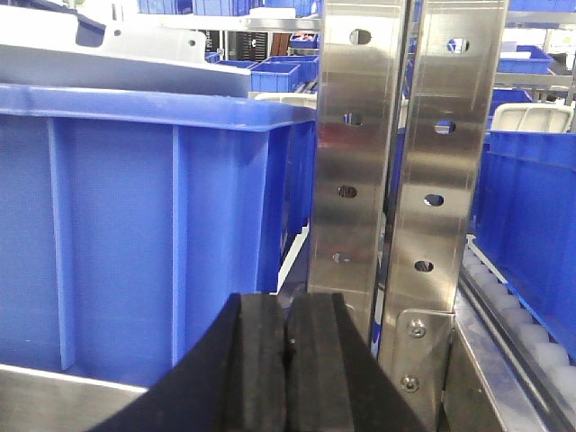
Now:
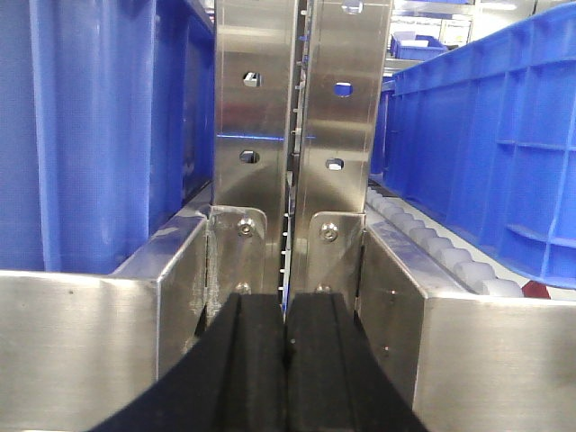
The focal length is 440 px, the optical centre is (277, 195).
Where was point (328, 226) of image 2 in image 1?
[416, 323]
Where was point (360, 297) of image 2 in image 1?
[447, 391]
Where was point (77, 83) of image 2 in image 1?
[204, 221]
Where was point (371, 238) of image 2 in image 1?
[459, 340]
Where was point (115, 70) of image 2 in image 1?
[233, 206]
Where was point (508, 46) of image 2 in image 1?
out of view
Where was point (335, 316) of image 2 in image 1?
on the gripper
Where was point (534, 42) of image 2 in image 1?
out of view
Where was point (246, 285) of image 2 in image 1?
hidden
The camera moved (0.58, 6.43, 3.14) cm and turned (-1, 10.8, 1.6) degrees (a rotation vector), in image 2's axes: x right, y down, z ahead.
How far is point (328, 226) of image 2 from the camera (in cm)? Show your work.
Same point in image 1: (416, 323)
Lens distortion: small
With the camera's turn undone = (416, 323) rotated by (1, -10.8, -1.6) degrees = (332, 307)
Disparity in y = 307 - 226 = 81 px
Pixels from centre = 307 - 195 = 112 px
Depth = (focal length * move down - pixels from centre * move ahead) / disparity = (440 * 6.43 - 112 * 3.14) / 81 = (2829.2 - 351.68) / 81 = 2477.52 / 81 = 30.6 cm
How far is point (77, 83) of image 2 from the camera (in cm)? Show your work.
Same point in image 1: (204, 221)
Lens distortion: small
With the camera's turn undone = (204, 221) rotated by (1, -10.8, -1.6) degrees = (116, 218)
Disparity in y = 218 - 83 = 135 px
Pixels from centre = 218 - 195 = 23 px
Depth = (focal length * move down - pixels from centre * move ahead) / disparity = (440 * 6.43 - 23 * 3.14) / 135 = (2829.2 - 72.22) / 135 = 2756.98 / 135 = 20.4 cm
